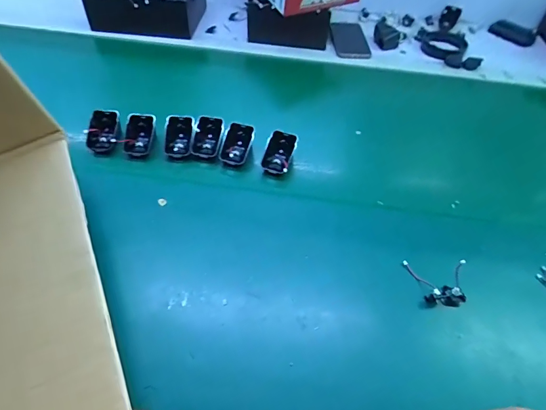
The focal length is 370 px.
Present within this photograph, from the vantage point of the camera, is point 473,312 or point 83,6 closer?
point 473,312

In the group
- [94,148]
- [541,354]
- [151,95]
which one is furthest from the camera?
[151,95]

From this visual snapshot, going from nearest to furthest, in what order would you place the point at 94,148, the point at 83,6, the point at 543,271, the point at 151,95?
1. the point at 543,271
2. the point at 94,148
3. the point at 83,6
4. the point at 151,95

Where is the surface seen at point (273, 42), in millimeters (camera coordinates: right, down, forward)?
(2, -364, 824)

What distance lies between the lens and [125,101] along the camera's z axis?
0.953 m

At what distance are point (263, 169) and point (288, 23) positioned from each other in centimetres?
39.3

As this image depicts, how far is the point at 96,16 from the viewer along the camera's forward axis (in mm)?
816

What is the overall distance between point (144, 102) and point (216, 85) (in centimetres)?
19.6

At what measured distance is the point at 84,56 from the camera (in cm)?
86.4

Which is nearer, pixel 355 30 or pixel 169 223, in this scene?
pixel 169 223

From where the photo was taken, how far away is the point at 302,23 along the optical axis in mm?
797

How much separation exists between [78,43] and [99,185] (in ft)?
1.433

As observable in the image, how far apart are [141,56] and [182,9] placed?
0.596ft

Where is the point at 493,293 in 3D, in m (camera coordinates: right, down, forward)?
(0.281, 0.112, 0.469)

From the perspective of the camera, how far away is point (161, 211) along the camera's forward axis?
0.621m

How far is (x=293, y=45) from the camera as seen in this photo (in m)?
0.836

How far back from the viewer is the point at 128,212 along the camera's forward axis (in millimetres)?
619

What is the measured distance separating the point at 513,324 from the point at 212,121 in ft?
1.670

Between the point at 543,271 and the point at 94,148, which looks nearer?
the point at 543,271

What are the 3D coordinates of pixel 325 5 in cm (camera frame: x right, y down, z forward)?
(10.9, -41.1, 76.0)

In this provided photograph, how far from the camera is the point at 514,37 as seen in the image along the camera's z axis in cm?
98.4

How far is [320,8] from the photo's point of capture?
762 mm

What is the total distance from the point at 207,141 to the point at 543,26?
984mm
